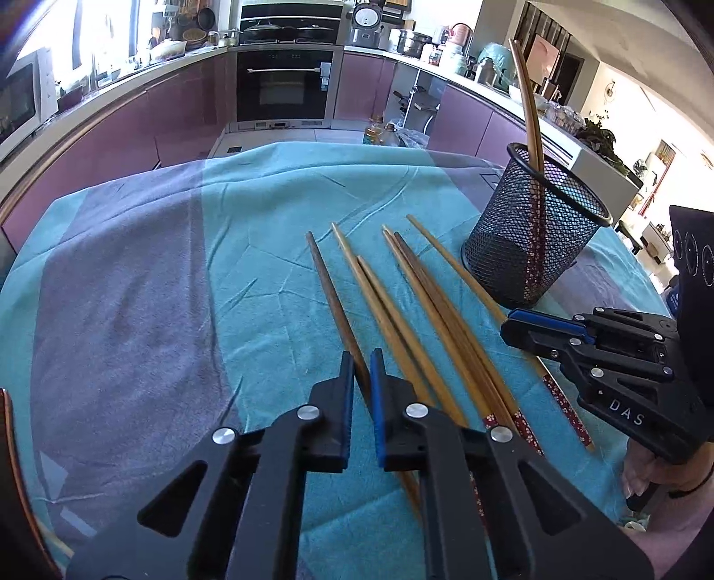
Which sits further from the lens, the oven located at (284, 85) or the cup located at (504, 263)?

The oven

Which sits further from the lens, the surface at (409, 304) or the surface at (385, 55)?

The surface at (385, 55)

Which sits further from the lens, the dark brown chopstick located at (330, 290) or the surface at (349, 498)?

The dark brown chopstick located at (330, 290)

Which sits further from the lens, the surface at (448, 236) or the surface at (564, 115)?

The surface at (564, 115)

